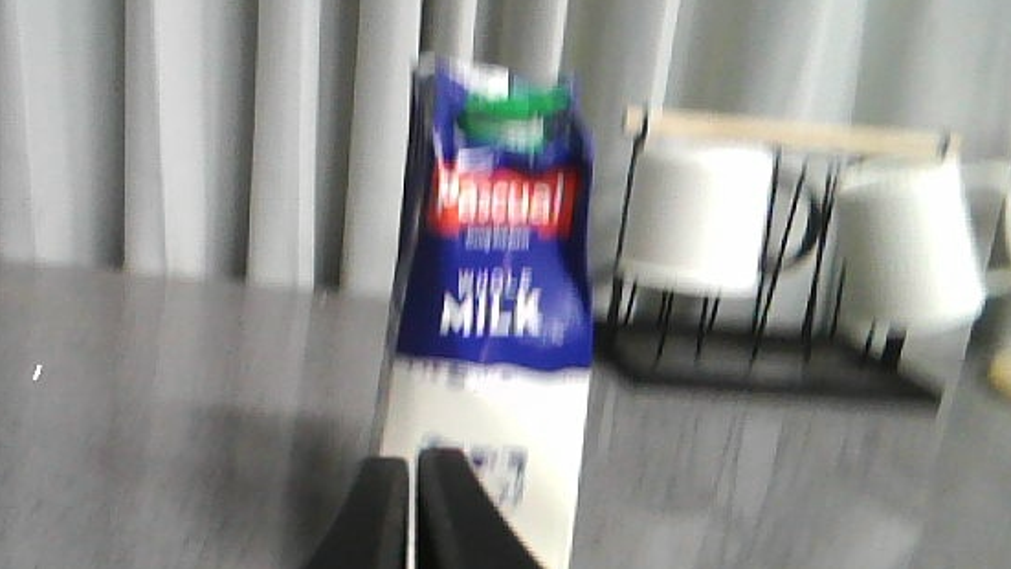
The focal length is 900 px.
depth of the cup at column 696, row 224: 59 centimetres.
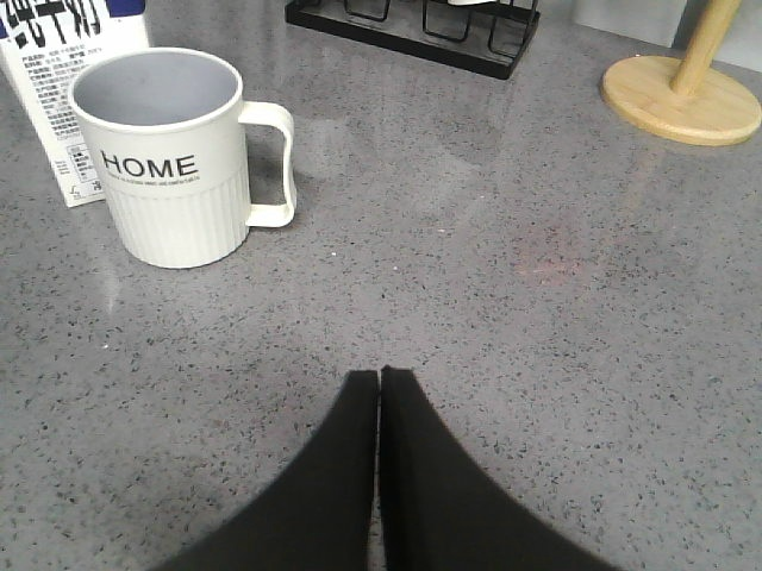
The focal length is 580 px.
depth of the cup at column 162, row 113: 34 centimetres.
